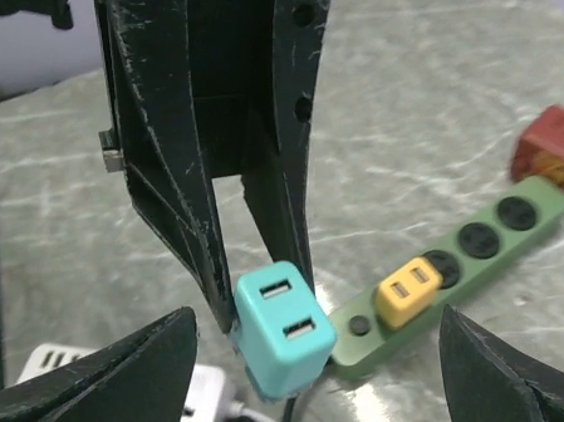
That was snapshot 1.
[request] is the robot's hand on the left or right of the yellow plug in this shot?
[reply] Left.
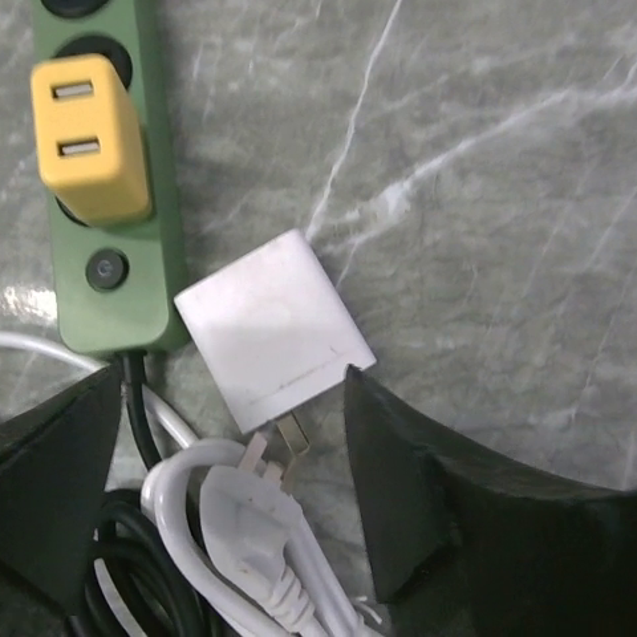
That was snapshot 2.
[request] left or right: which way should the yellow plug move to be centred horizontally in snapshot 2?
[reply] Right.
